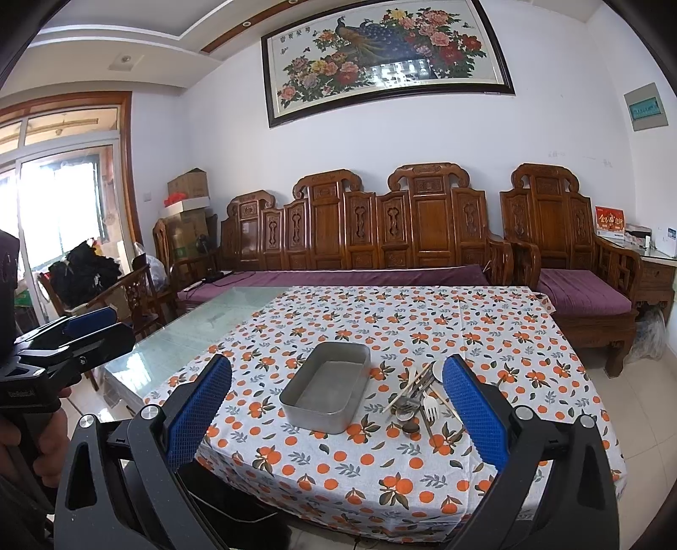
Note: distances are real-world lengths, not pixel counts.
Prompt: What's the distance between pixel (282, 264) and pixel (478, 427)? Answer in a sentence.
Response: It's about 6.4 feet.

Prompt: What's the distance between pixel (250, 79) and pixel (171, 348)? Answer in a sentence.
Response: It's about 7.4 feet.

Prompt: What's the distance between pixel (282, 160) and pixel (169, 222)? Answer in a sentence.
Response: It's about 3.7 feet.

Prompt: Pixel (131, 226): less than 3 feet from camera?
Response: No

Prompt: Is the camera closer to pixel (478, 427) than to pixel (282, 160)?
Response: Yes

Prompt: Pixel (171, 348) is how far from the camera? Tell me briefly.
Response: Somewhere near 2.4 feet.

